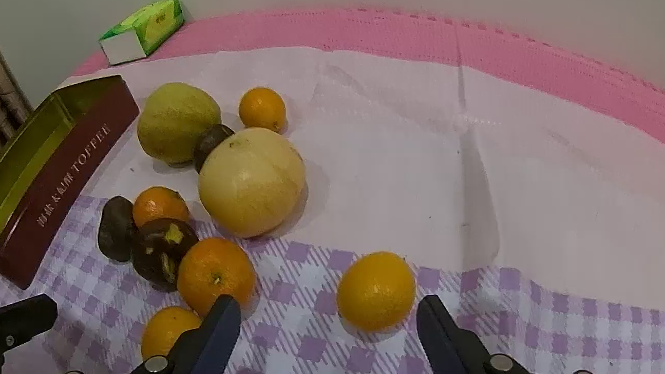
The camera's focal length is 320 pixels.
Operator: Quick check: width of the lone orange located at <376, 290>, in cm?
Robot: Approximately 3.7 cm.
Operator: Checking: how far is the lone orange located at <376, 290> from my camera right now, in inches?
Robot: Approximately 5.3 in.
